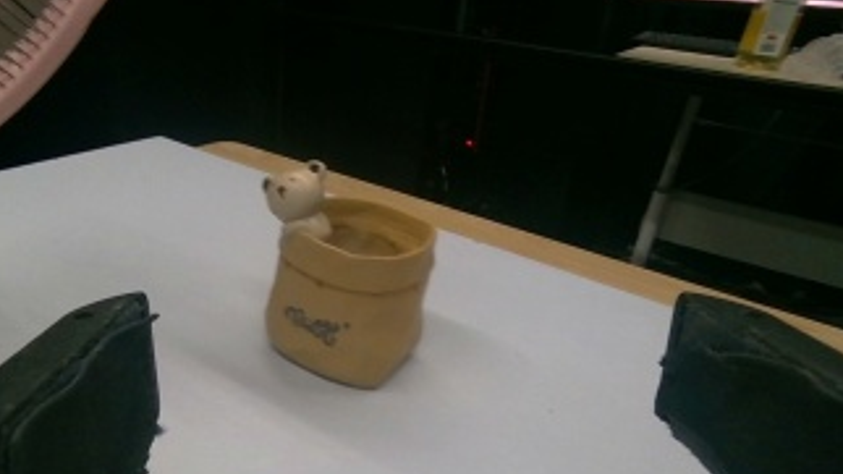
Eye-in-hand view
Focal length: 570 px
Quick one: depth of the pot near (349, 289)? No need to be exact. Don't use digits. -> Ten inches.
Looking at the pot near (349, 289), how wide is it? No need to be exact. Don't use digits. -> Three inches.
